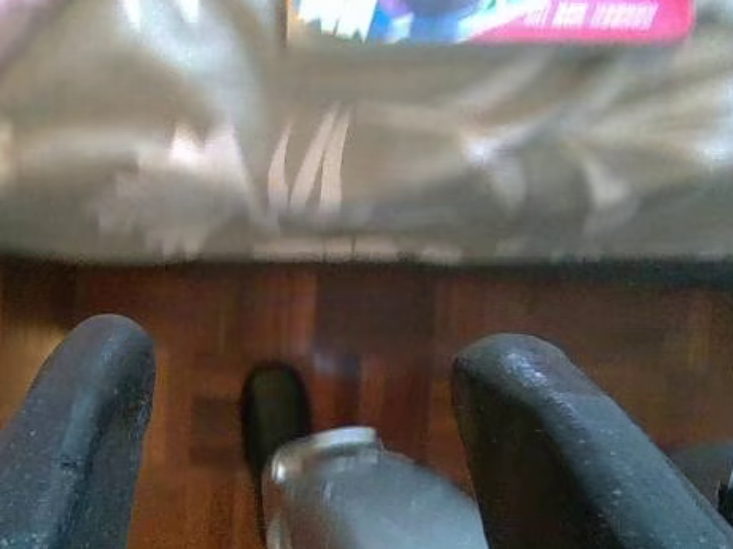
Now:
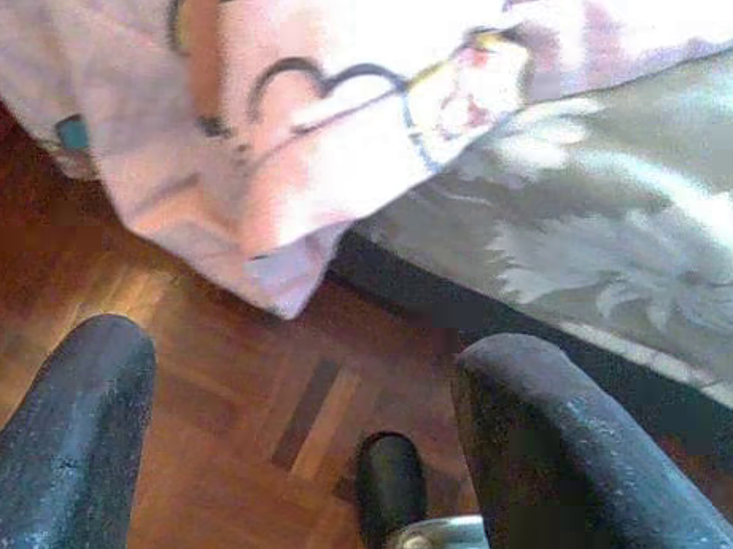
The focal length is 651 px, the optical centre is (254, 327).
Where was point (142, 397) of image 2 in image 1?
on the gripper
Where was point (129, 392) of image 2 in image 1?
on the gripper
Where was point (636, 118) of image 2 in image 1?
[43, 91]
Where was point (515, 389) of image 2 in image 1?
on the gripper
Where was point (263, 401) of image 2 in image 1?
hidden
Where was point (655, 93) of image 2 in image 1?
[41, 57]
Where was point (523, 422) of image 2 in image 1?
on the gripper
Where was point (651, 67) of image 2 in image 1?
[12, 36]
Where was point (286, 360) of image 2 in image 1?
hidden
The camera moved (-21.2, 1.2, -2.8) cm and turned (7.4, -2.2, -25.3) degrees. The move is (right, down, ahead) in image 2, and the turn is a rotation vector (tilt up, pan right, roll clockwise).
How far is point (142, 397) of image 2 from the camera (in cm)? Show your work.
In image 1: it moves with the camera, so can't triangulate
Depth by eye ≈ 9.5 cm
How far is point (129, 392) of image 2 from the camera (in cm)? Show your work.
In image 1: it moves with the camera, so can't triangulate
Depth by eye ≈ 8.6 cm
